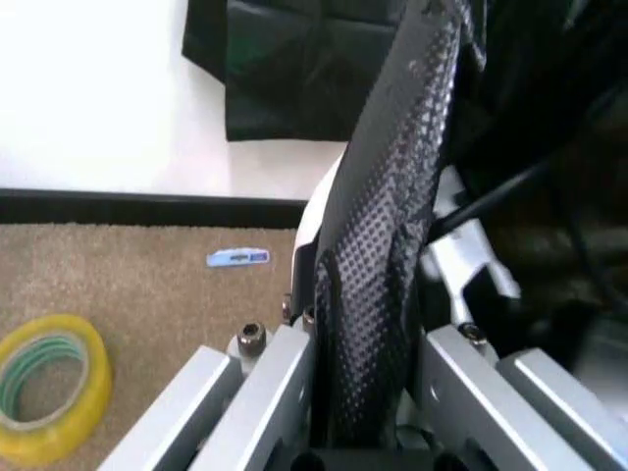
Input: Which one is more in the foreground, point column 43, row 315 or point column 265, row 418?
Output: Point column 265, row 418
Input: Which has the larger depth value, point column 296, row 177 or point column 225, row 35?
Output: Point column 296, row 177
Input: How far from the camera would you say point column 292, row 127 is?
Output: ~39.9 centimetres
